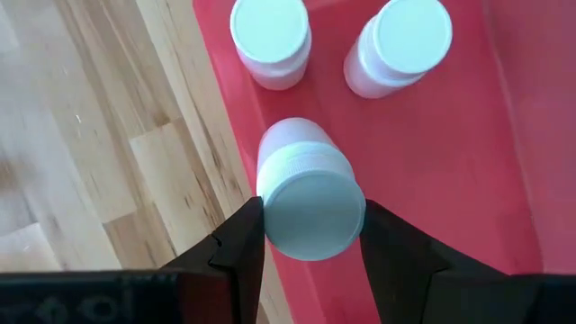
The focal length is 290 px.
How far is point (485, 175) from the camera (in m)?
0.207
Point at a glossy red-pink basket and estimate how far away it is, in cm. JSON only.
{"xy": [459, 147], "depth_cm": 20.6}
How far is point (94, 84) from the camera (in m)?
0.206
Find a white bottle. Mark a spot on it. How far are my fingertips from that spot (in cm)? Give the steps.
Where the fingertips would meet: pixel (317, 215), depth ≈ 11.0 cm
White bottle: pixel (400, 48), depth ≈ 13.2 cm
Ahead = object depth - fingertip depth = 13.2 - 11.0 = 2.2 cm
Right of the fingertips ≈ 4.0 cm
Down from the fingertips ≈ -7.2 cm
Distance = √(ahead² + right² + down²) = √(2.2² + 4.0² + (-7.2)²) = 8.5 cm
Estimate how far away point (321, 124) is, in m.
0.206
